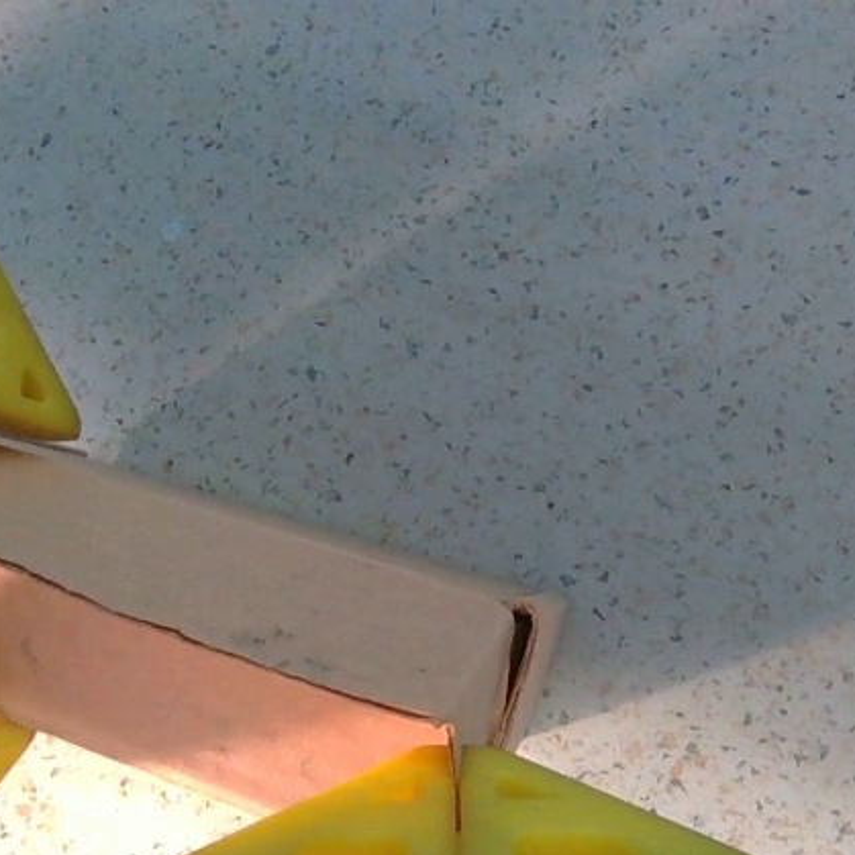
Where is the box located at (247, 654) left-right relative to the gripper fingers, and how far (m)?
0.026m to the left
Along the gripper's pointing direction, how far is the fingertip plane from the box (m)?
0.012m
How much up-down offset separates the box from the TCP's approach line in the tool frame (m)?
0.011m up
